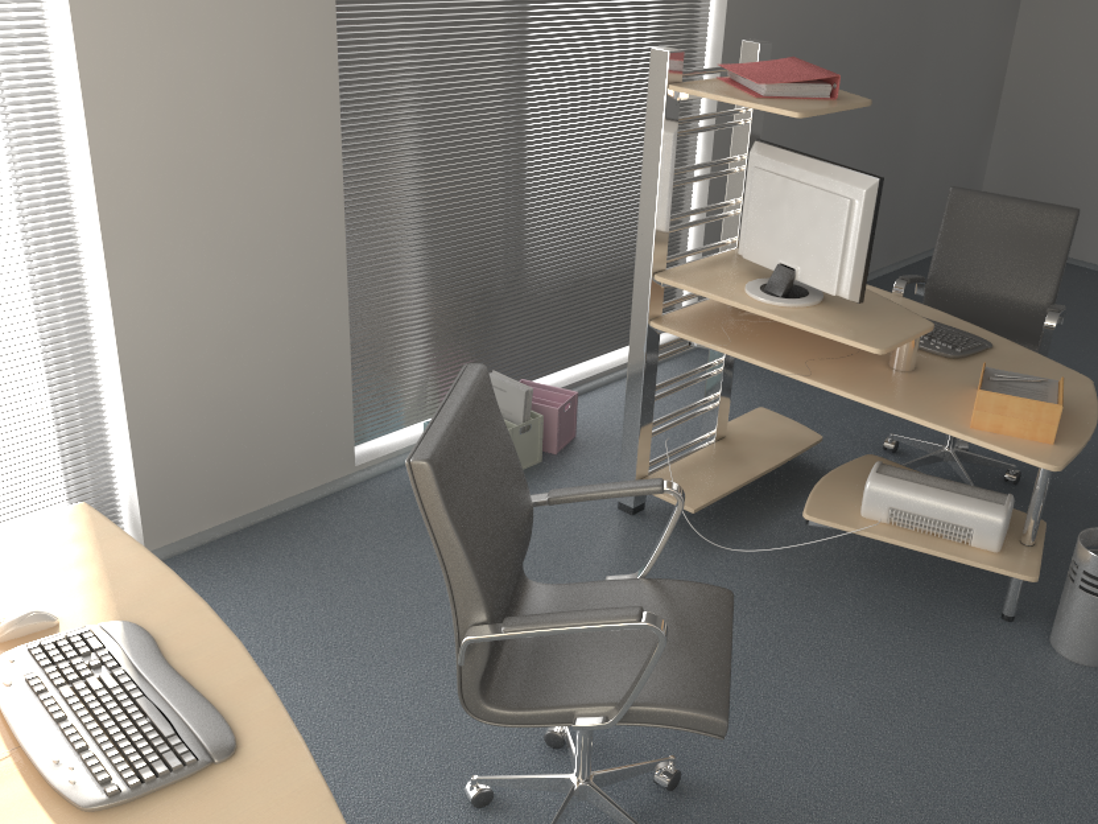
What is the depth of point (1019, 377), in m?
3.395
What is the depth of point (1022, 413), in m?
3.302
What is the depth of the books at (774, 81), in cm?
352.3
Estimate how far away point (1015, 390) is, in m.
3.276
